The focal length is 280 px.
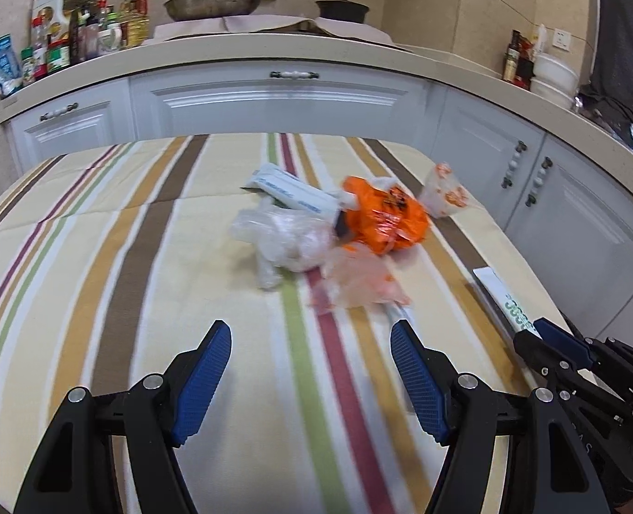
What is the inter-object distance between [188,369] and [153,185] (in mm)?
270

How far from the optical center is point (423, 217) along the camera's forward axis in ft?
0.730

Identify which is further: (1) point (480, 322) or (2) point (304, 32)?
(2) point (304, 32)

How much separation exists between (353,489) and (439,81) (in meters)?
0.872

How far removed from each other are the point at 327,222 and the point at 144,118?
595 mm

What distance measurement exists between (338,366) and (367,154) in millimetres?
328

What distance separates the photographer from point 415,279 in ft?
0.683

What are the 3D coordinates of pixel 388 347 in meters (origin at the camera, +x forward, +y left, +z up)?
(0.163, -0.043, -0.055)

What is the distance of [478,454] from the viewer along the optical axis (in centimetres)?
4.8

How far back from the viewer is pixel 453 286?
0.207 meters

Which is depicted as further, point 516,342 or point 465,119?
point 465,119

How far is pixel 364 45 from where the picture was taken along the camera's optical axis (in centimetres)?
54.1

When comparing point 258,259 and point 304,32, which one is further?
point 304,32

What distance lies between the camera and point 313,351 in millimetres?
157

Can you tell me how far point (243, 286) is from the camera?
0.616 ft

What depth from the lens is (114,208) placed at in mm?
240

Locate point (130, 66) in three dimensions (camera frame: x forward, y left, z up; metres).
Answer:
(0.410, 0.401, 0.412)

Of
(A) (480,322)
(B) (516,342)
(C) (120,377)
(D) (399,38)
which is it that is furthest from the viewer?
(D) (399,38)

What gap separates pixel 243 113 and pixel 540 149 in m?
0.667

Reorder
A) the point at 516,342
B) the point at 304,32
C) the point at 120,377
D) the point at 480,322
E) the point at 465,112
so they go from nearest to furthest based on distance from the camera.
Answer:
the point at 120,377, the point at 516,342, the point at 480,322, the point at 304,32, the point at 465,112

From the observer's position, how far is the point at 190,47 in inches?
17.16

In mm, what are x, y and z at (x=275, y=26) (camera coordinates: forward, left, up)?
(503, 95, 546)

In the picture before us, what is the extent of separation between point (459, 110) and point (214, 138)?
2.014ft
